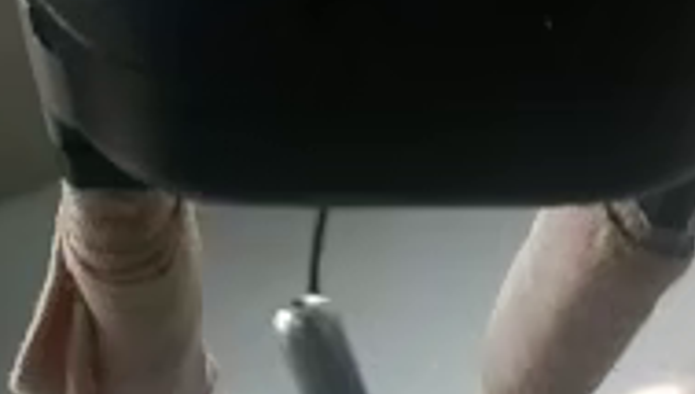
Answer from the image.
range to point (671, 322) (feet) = 4
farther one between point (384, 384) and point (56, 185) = point (56, 185)
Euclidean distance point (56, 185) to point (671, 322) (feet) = 5
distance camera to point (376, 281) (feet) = 6
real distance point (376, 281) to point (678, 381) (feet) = 4
